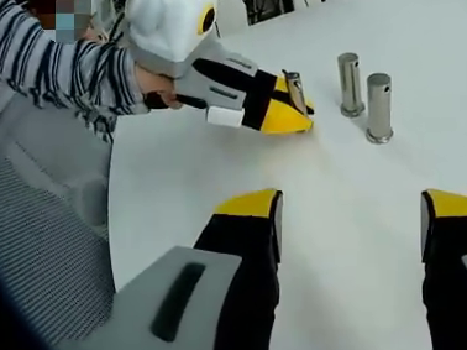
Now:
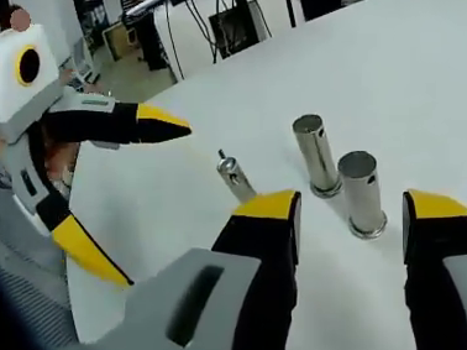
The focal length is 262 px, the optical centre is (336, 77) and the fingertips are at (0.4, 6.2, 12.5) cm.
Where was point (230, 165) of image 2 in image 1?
[294, 76]
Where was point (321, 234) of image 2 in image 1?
[344, 147]
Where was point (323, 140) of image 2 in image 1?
[356, 71]
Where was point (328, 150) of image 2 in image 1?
[358, 80]
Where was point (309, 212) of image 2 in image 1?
[338, 126]
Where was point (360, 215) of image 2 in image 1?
[375, 125]
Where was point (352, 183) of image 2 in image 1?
[374, 93]
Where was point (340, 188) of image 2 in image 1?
[363, 110]
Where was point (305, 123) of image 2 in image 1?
[346, 57]
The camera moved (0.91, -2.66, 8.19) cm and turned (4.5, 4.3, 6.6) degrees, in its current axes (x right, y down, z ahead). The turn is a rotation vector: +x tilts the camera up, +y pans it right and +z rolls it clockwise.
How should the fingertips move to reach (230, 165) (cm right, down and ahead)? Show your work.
Match in image 1: (294, 76)
Lens distortion: too large to triangulate
Depth ≈ 13.6 cm
Right of the camera ≈ -6.1 cm
Down from the camera ≈ 5.0 cm
From the fingertips = (right, down, depth) - fingertips = (-6.1, 5.0, 13.6) - (0.4, 6.2, 12.5) = (-6.5, -1.2, 1.1) cm
Between the fingers? no
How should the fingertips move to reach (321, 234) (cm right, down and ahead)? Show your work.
Match in image 1: (344, 147)
Lens distortion: too large to triangulate
Depth ≈ 15.1 cm
Right of the camera ≈ -1.0 cm
Down from the camera ≈ 10.4 cm
From the fingertips = (right, down, depth) - fingertips = (-1.0, 10.4, 15.1) - (0.4, 6.2, 12.5) = (-1.4, 4.2, 2.6) cm
Between the fingers? no
